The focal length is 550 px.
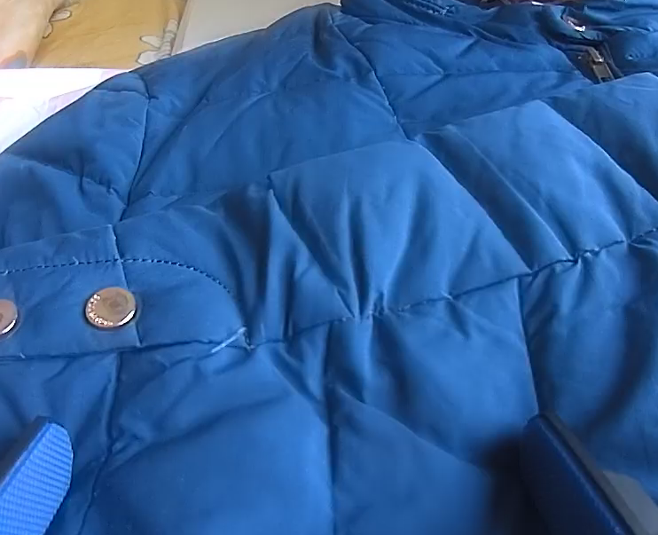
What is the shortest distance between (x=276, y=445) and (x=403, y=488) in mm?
26

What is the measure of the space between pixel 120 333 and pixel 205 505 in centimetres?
4.2

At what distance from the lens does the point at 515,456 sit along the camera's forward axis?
102 millimetres

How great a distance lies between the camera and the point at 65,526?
8.8 cm

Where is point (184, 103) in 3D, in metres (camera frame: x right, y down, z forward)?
(-0.056, -0.064, 0.201)

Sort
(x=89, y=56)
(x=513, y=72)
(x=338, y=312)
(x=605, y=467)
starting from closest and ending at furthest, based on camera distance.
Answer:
(x=605, y=467) → (x=338, y=312) → (x=513, y=72) → (x=89, y=56)

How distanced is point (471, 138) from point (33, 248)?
0.123 metres

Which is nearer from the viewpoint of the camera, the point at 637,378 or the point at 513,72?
the point at 637,378

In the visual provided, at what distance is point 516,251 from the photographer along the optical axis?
0.126 m

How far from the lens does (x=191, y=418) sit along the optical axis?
10.2 centimetres

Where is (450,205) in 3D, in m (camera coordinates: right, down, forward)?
(0.030, -0.015, 0.133)

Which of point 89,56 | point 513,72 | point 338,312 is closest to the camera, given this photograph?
point 338,312

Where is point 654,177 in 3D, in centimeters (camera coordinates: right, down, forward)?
(9.1, -2.5, 13.2)

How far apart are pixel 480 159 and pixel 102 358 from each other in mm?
107

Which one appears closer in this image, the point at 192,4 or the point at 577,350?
the point at 577,350

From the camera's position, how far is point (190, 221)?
0.450 ft

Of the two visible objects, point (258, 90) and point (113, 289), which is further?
point (258, 90)

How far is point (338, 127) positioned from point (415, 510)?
12.4cm

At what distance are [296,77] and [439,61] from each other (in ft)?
0.182

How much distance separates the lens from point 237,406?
4.12 inches

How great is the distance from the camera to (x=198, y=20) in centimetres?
65.0

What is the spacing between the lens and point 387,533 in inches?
3.65

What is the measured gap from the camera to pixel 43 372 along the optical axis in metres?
0.105
